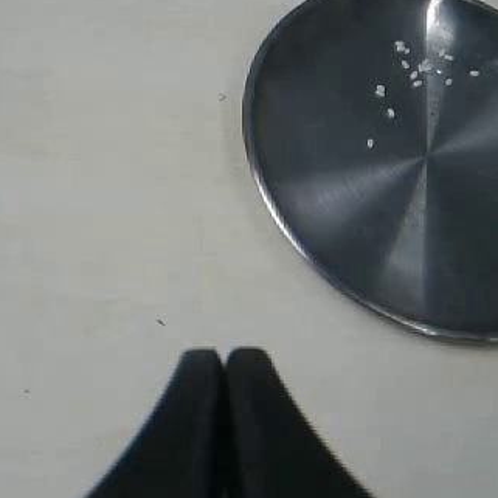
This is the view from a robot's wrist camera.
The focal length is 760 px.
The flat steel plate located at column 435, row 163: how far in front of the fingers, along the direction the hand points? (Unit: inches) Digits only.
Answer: 10.5
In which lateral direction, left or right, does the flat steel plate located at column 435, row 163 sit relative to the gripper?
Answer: right
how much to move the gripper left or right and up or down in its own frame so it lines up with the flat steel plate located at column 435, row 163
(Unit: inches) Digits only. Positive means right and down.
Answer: 4.3, 1.7
